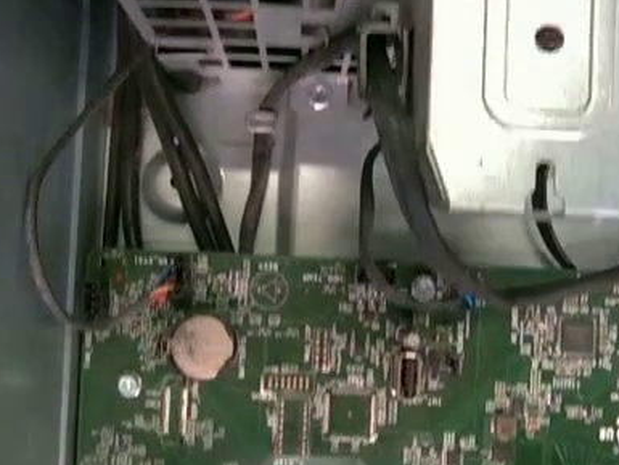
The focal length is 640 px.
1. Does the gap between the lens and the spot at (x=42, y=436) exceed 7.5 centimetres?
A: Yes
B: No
A
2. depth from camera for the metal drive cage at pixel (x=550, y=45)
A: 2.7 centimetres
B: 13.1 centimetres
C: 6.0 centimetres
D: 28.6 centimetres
B
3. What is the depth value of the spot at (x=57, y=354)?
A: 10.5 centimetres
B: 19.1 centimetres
B
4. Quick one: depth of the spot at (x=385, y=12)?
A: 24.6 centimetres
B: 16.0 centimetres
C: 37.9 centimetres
B
